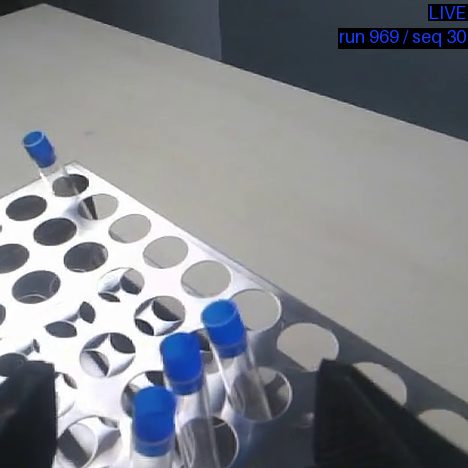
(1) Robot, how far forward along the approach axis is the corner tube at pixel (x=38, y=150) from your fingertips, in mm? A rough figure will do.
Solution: 170 millimeters.
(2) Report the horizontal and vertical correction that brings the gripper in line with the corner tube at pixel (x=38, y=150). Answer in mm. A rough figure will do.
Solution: 71 millimeters left and 22 millimeters up.
